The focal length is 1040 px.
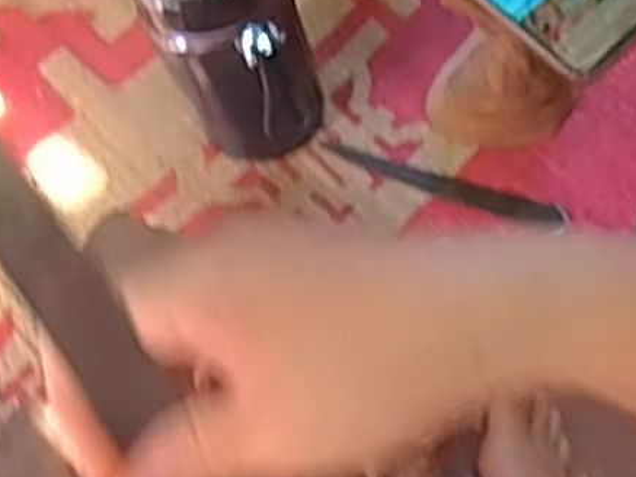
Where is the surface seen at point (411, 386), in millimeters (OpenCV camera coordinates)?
(22, 35, 244)

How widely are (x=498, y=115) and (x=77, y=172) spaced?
12.78 inches

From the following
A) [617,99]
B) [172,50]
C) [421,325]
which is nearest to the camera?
[421,325]

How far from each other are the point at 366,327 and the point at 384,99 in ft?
1.893

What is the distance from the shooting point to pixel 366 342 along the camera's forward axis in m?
0.245

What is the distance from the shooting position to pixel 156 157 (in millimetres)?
821

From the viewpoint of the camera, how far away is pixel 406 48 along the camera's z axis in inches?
32.21

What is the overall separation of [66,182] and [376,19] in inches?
10.72

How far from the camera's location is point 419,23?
82.3 centimetres

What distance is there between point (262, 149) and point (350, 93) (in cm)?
9.3

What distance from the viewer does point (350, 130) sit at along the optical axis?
80.0cm

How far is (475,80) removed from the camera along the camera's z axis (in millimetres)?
744

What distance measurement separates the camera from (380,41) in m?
0.825

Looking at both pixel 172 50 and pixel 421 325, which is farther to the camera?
pixel 172 50

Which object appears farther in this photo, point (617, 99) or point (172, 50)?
point (617, 99)

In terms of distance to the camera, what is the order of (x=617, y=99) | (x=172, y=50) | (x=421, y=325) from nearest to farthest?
(x=421, y=325) < (x=172, y=50) < (x=617, y=99)

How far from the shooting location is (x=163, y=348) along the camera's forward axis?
0.856 feet

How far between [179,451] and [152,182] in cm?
55.6

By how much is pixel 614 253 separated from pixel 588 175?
0.522 metres

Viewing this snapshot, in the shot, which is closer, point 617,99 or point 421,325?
point 421,325

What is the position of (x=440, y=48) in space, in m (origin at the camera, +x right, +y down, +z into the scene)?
(0.097, -0.151, 0.813)

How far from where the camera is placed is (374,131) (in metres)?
0.797

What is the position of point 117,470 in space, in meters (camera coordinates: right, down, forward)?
(-0.051, 0.060, 0.280)
